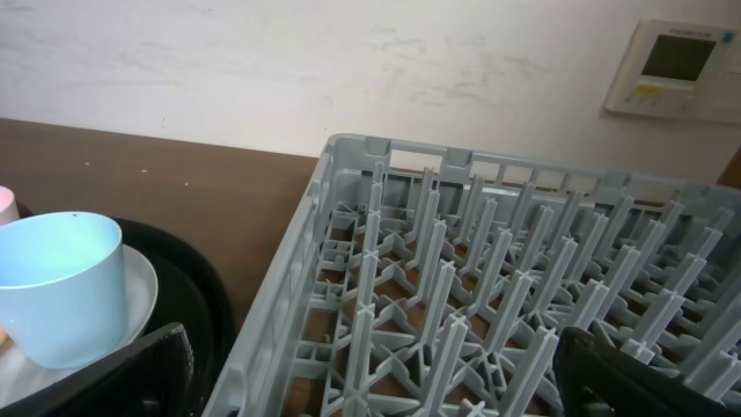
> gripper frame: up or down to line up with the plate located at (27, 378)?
Down
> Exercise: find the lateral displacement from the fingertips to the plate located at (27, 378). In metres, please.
Left 0.221 m
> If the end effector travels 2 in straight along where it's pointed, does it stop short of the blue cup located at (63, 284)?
Yes
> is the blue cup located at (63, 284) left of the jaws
Yes
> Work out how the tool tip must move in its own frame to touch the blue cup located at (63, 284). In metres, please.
Left 0.168 m, down 0.052 m and forward 0.096 m
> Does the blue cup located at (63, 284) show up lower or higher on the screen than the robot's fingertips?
Higher
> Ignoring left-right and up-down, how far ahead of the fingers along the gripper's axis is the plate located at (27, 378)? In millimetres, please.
101 mm
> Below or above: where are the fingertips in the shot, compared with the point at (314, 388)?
Above
